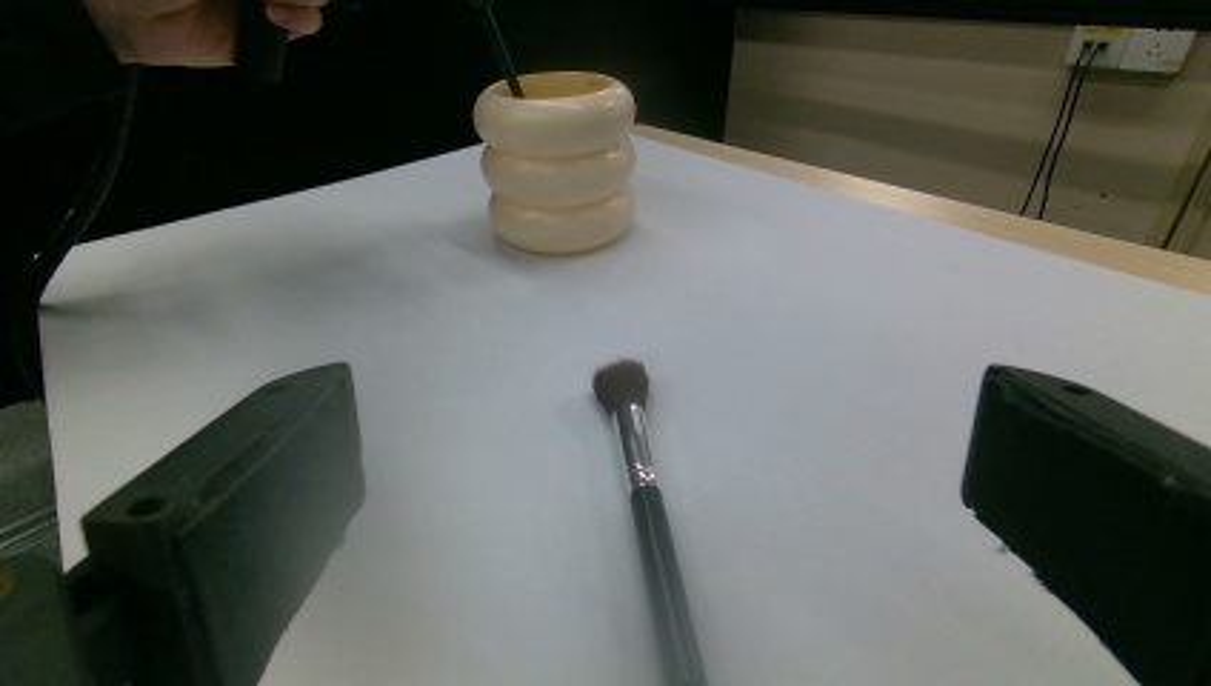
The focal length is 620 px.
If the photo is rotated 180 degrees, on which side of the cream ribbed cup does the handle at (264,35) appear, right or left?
right

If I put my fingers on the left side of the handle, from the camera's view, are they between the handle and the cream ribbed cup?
no

